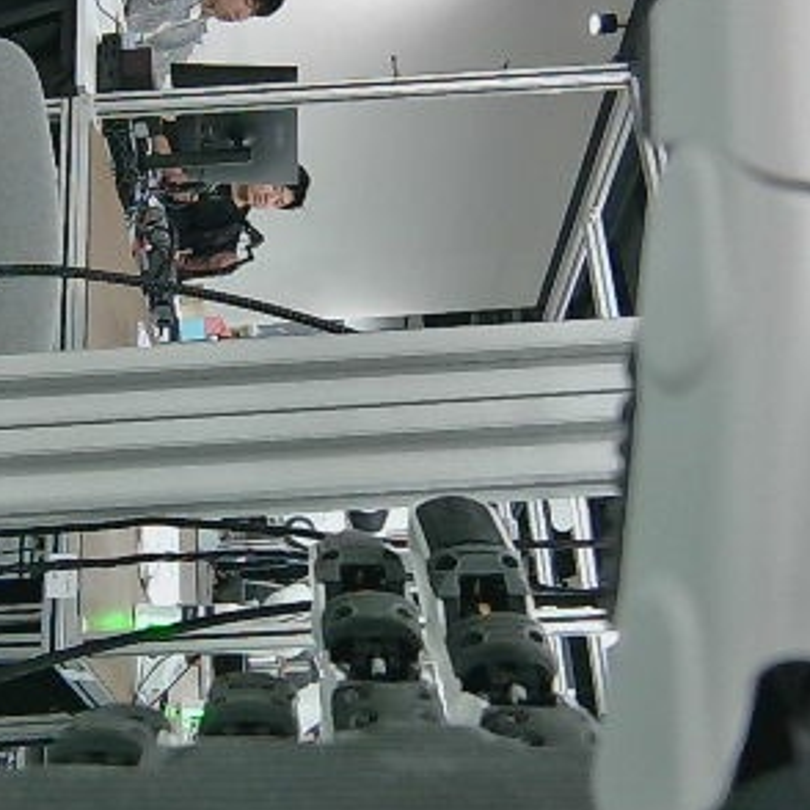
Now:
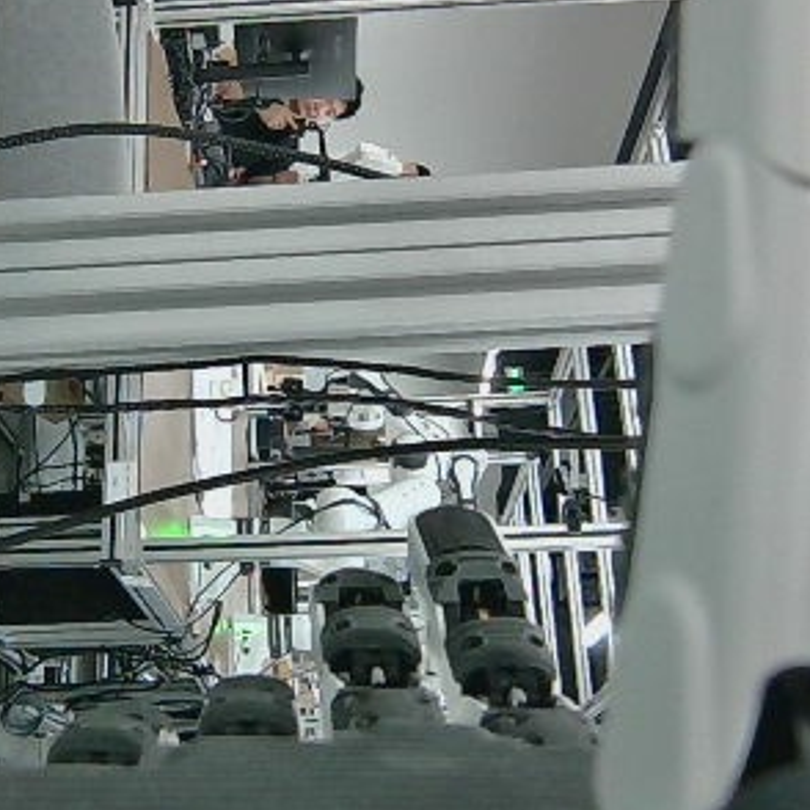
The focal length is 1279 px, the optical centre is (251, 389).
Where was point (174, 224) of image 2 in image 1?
[88, 384]
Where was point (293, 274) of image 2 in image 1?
[205, 434]
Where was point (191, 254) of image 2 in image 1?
[103, 415]
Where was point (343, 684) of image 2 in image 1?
on the gripper
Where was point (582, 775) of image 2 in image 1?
on the gripper
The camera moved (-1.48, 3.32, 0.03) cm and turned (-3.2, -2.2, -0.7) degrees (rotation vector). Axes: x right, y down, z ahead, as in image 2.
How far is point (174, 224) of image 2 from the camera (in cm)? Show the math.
Match in image 1: (88, 384)
Lens distortion: small
With the camera's turn undone = (88, 384) rotated by (3.2, 2.2, 0.7) degrees = (138, 311)
Shift in y = 311 - 224 = 87 px
Pixels from centre = 311 - 389 = -78 px
Depth = (focal length * move down - pixels from centre * move ahead) / shift = (1279 * 3.32 - (-78) * 0.03) / 87 = (4246.28 - (-2.34)) / 87 = 4248.62 / 87 = 48.8 cm
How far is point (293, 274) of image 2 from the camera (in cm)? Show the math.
Match in image 1: (205, 434)
Lens distortion: small
With the camera's turn undone = (205, 434) rotated by (3.2, 2.2, 0.7) degrees = (254, 362)
Shift in y = 362 - 274 = 88 px
Pixels from centre = 362 - 389 = -27 px
Depth = (focal length * move down - pixels from centre * move ahead) / shift = (1279 * 3.32 - (-27) * 0.03) / 88 = (4246.28 - (-0.81)) / 88 = 4247.09 / 88 = 48.3 cm
